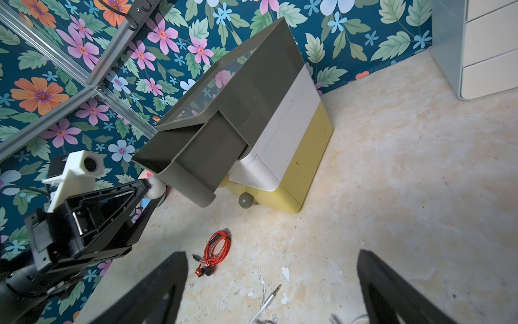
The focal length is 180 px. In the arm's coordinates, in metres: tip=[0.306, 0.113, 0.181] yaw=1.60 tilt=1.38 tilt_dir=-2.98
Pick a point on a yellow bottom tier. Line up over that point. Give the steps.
Yellow bottom tier: pixel (285, 199)
Where the gripper would land: below the picture
Gap right in the picture ≈ -0.048 m
Gap up in the picture ≈ 0.138 m
Picture right, in the arm's axes = (cos(yaw), sin(yaw)) = (cos(1.60), sin(1.60)) = (-0.029, 1.000)
Picture up, in the arm's axes = (-sin(yaw), cos(yaw)) = (-1.000, -0.029)
Move = gap right × picture right + gap up × picture up = -0.048 × (-0.029, 1.000) + 0.138 × (-1.000, -0.029) = (-0.137, -0.052) m
Target = tip + move = (0.306, 0.113) + (-0.137, -0.052) = (0.169, 0.061) m
Length of the move = √((-0.137)² + (-0.052)²) = 0.147 m
Lined up already (within 0.02 m)? 0.147 ≥ 0.02, so no
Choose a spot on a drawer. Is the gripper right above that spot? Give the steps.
Drawer: pixel (481, 44)
Where the gripper would land: below the picture
Gap right in the picture ≈ 0.246 m
Gap up in the picture ≈ 0.211 m
Picture right, in the arm's axes = (cos(yaw), sin(yaw)) = (cos(1.60), sin(1.60)) = (-0.029, 1.000)
Picture up, in the arm's axes = (-sin(yaw), cos(yaw)) = (-1.000, -0.029)
Move = gap right × picture right + gap up × picture up = 0.246 × (-0.029, 1.000) + 0.211 × (-1.000, -0.029) = (-0.218, 0.240) m
Target = tip + move = (0.306, 0.113) + (-0.218, 0.240) = (0.088, 0.353) m
Length of the move = √((-0.218)² + 0.240²) = 0.324 m
Lined up (within 0.02 m)? 0.324 ≥ 0.02, so no
